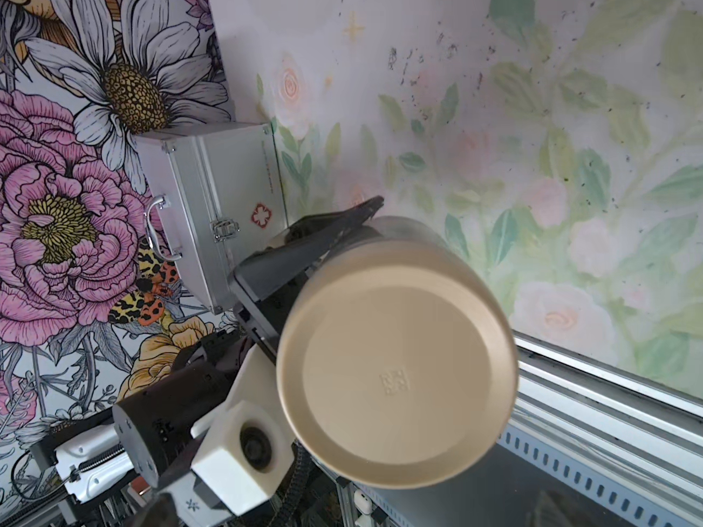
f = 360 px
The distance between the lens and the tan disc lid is 4.4 inches.
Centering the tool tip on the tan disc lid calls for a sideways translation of 0.4 inches right.
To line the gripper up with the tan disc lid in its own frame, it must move 0.9 inches up.
